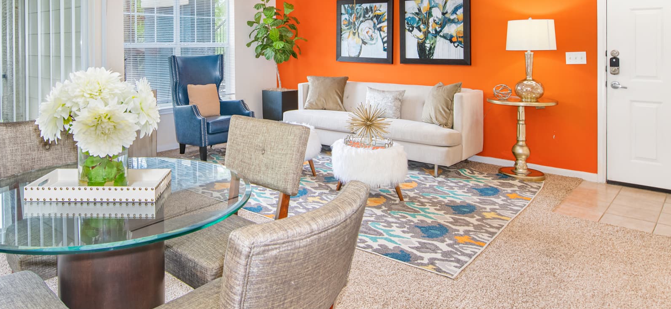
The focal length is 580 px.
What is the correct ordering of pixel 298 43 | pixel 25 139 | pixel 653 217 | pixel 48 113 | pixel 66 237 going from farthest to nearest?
pixel 298 43, pixel 653 217, pixel 25 139, pixel 48 113, pixel 66 237

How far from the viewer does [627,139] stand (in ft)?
17.3

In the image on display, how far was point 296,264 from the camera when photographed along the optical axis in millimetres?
1089

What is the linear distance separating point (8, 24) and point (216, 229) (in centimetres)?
183

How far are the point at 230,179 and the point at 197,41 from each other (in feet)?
16.7

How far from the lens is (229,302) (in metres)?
1.06

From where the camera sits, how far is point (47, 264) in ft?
6.45

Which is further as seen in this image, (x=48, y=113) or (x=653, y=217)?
(x=653, y=217)

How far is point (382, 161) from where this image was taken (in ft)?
14.5

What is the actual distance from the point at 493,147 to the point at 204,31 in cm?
357

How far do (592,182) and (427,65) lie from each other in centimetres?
199

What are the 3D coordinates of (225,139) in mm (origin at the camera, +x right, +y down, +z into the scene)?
(-1155, -160, 5943)

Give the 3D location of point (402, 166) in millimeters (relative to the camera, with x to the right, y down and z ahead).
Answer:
(479, 93, 4483)

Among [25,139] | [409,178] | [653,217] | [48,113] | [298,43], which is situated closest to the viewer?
[48,113]

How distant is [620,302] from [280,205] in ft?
5.48

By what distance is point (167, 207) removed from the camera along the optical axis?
5.70ft

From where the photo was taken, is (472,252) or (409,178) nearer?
(472,252)

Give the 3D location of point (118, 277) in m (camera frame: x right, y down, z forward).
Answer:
(-0.65, 0.37, 1.66)

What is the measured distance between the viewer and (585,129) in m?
5.48

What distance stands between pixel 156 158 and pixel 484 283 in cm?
173

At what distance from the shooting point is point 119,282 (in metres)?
1.66

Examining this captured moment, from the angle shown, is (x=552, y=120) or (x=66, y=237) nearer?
(x=66, y=237)

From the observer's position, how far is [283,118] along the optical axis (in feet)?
22.2
